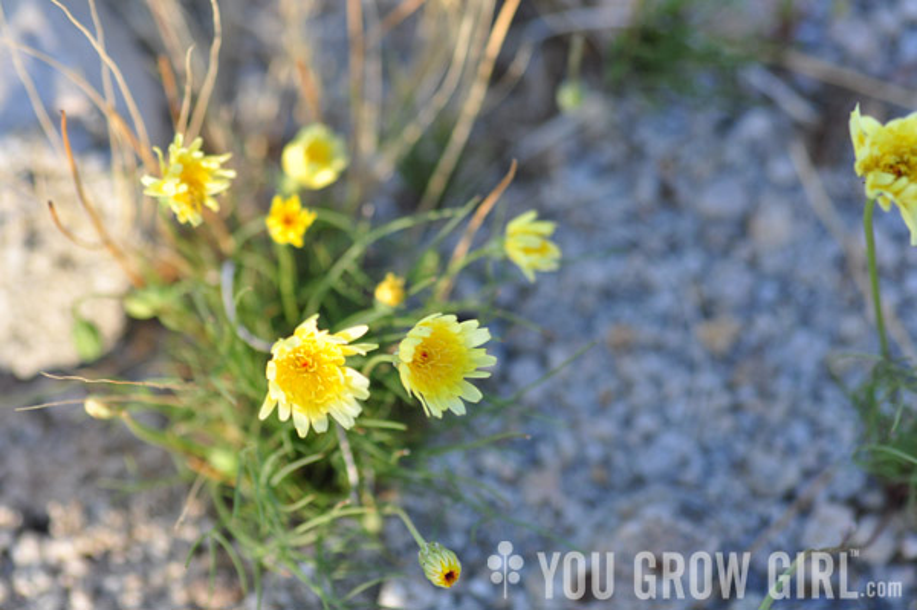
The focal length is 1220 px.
The yellow daisy-like flower at (x=315, y=378) has a depth from the camera of 12.9 inches.
The flower stalk at (x=874, y=275) appears at a camera distance of 13.5 inches.
The image puts the dried brown stem at (x=93, y=211) at a depth of 15.6 inches.
From the camera's viewpoint, the farther of the surface at (x=506, y=191) and the surface at (x=647, y=511) is the surface at (x=506, y=191).
The range from the camera to the surface at (x=92, y=162) is 16.6 inches.
The estimated distance from the flower stalk at (x=874, y=275) to the yellow daisy-like flower at (x=315, y=378) is 6.2 inches.
Measured from the camera, the surface at (x=561, y=511) is 15.7 inches away.
